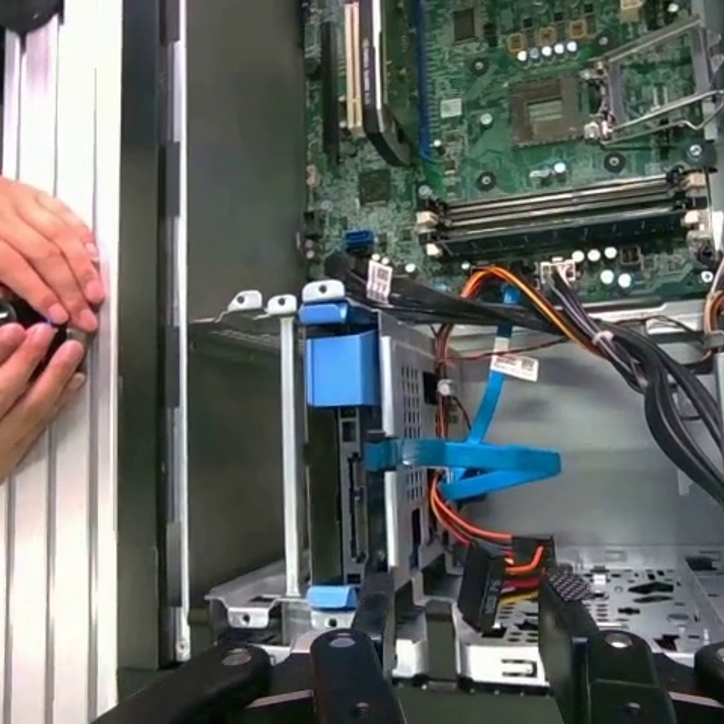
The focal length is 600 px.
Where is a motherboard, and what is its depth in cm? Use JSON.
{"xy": [519, 134], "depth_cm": 36.0}
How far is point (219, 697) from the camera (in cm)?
9.7
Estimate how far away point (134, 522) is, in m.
0.23
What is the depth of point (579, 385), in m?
0.36
